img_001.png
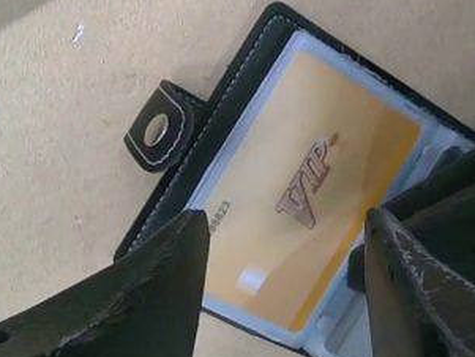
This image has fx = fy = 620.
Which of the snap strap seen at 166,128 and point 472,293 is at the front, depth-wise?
point 472,293
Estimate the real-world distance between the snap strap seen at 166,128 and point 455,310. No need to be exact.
5 inches
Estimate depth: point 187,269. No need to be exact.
5 inches
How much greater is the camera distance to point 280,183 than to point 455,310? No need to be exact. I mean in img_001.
5 inches
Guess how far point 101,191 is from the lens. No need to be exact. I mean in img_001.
8 inches
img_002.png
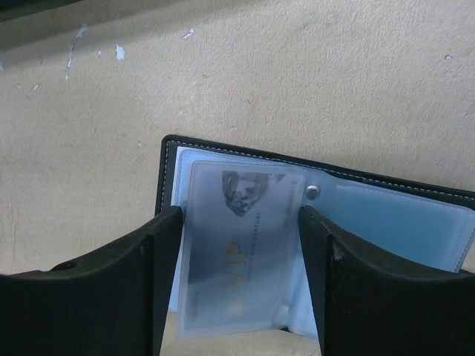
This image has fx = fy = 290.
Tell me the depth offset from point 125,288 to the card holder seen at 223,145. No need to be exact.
3 inches
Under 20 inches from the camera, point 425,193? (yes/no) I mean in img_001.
yes
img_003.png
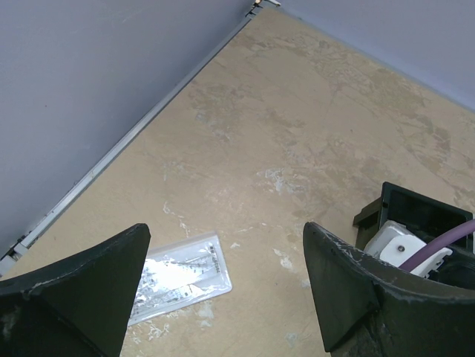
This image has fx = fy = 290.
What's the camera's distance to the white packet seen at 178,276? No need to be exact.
14 inches
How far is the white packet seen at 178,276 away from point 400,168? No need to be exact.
15 inches
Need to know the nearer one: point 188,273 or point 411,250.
point 411,250
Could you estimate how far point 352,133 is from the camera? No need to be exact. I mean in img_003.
19 inches
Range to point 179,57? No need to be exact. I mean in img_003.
19 inches
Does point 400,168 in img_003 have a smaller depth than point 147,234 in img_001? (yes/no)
no
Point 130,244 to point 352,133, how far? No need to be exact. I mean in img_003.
18 inches
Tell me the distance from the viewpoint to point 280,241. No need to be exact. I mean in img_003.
16 inches
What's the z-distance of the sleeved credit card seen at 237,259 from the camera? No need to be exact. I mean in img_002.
6 inches
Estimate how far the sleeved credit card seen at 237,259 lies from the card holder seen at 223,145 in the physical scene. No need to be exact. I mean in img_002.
2 inches
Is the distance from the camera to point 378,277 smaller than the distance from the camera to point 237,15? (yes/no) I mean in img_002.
yes
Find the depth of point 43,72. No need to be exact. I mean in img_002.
6 inches
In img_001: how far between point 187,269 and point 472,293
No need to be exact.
2 inches
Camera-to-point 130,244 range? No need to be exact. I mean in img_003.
5 inches
